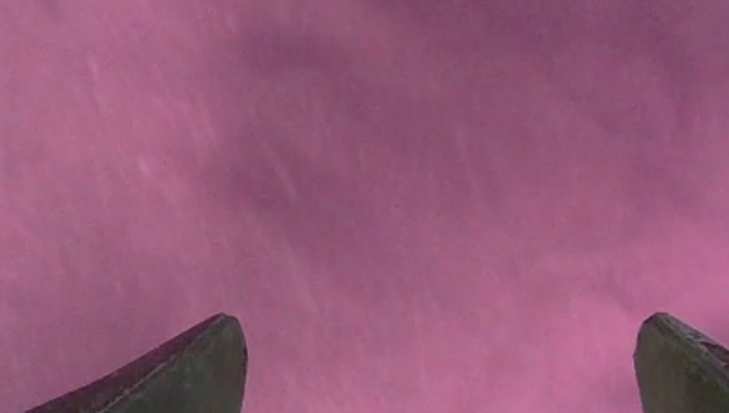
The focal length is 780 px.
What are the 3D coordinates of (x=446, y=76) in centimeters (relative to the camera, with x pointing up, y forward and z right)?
(3.6, 21.6, 2.3)

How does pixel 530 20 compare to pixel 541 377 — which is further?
pixel 541 377

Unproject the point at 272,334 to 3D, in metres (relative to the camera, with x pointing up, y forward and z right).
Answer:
(-0.040, 0.247, -0.028)

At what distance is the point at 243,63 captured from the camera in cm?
21.3

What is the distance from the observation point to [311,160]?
22.5cm

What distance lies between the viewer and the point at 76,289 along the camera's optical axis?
239 millimetres

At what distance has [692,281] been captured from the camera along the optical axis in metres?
0.243

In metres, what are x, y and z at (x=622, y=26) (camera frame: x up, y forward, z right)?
(0.050, 0.211, 0.071)

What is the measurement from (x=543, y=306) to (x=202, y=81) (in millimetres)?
123

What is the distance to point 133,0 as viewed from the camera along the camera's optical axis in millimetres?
206

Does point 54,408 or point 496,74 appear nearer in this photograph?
point 54,408

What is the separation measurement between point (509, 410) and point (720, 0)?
145 millimetres

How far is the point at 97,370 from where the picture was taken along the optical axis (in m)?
0.251

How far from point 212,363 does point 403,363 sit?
0.419 ft

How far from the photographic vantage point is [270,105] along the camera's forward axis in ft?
0.715

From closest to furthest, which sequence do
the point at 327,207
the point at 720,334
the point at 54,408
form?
the point at 54,408 → the point at 327,207 → the point at 720,334

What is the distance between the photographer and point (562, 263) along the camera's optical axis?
0.240 metres

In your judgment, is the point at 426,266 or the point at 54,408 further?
the point at 426,266

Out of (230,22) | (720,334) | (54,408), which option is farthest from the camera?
(720,334)

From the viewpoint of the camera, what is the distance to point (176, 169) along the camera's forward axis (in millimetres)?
225

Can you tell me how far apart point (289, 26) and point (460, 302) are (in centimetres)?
9.8

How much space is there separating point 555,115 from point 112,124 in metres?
0.123

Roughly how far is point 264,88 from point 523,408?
0.446 ft
